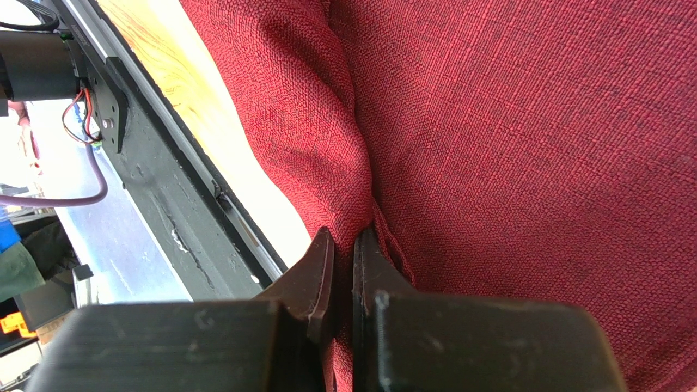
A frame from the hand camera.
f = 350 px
The side-to-side move that centers the gripper on the cloth seen at [475, 123] is 0.045m to the right.
From the look of it, the cloth seen at [475, 123] is 0.119m from the camera.
